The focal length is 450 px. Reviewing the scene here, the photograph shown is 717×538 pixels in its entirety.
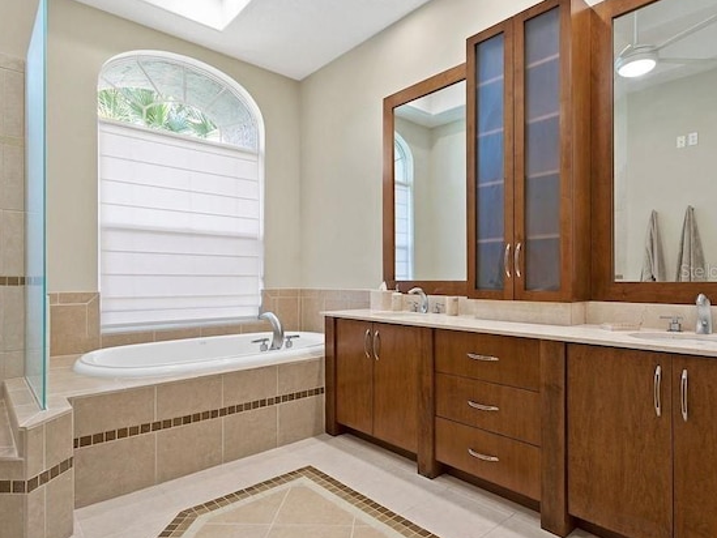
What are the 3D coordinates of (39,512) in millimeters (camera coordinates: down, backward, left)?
(877, -1560, 1149)

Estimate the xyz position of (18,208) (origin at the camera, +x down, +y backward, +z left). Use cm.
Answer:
(-34, -245, 192)

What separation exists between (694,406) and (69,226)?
3412mm

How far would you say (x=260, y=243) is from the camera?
394 cm

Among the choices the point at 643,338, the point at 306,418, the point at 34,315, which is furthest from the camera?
the point at 306,418

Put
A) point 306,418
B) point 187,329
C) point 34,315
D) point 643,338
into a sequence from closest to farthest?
point 643,338, point 34,315, point 306,418, point 187,329

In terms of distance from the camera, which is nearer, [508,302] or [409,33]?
[508,302]

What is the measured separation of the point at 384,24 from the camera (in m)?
3.28

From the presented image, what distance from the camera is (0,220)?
7.82 ft

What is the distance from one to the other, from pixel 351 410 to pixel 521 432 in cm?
110

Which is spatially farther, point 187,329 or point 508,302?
point 187,329

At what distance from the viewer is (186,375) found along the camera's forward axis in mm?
2277

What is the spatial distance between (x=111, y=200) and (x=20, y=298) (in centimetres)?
97

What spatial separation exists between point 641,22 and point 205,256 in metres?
3.14

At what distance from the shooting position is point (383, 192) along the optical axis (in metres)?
3.30

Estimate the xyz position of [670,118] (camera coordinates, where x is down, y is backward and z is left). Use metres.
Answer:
(-0.66, -2.01, -1.37)

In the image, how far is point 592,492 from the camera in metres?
1.67

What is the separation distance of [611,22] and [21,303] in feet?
11.1

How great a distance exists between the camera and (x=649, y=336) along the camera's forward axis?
71.3 inches

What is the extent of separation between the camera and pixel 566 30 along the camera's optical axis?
6.87ft

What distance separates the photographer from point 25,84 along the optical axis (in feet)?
8.10

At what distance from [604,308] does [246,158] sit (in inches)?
118

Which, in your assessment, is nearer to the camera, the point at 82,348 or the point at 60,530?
the point at 60,530
